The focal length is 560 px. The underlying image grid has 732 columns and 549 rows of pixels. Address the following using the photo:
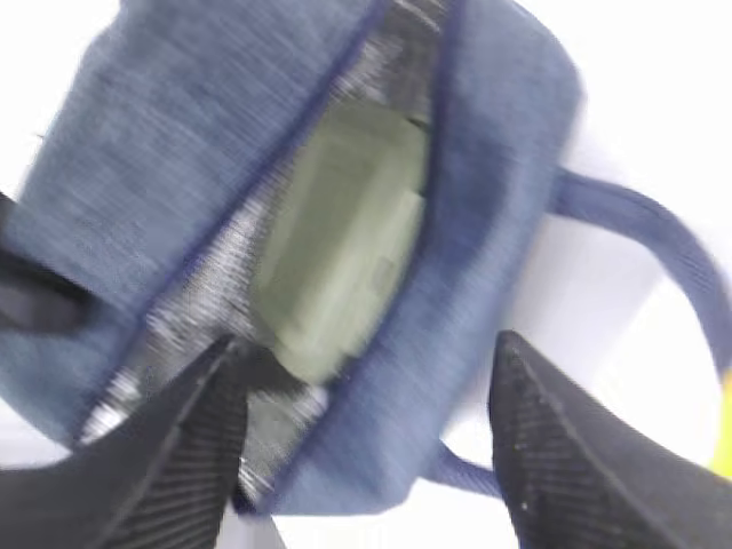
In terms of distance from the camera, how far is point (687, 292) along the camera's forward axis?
7.50 inches

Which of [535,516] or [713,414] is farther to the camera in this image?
[713,414]

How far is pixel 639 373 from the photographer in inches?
7.88

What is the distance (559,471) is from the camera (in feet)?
0.26

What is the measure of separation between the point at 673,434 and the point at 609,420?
0.13 meters

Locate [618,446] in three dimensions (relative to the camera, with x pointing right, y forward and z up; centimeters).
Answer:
(3.4, 7.7, -2.6)

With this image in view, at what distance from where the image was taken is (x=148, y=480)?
69 millimetres

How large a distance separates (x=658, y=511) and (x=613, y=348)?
0.519ft

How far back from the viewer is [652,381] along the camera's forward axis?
196 mm

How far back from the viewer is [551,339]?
8.44 inches

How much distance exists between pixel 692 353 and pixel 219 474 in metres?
0.16

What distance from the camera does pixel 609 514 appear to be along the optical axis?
0.07 meters

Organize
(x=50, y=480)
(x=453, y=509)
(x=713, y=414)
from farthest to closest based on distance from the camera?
(x=453, y=509), (x=713, y=414), (x=50, y=480)

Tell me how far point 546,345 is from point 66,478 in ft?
0.59

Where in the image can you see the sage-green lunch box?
(343, 241)

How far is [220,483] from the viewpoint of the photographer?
0.10 metres

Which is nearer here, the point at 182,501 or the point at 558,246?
the point at 182,501

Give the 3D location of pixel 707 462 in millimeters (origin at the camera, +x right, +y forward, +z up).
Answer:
(107, 178, -66)
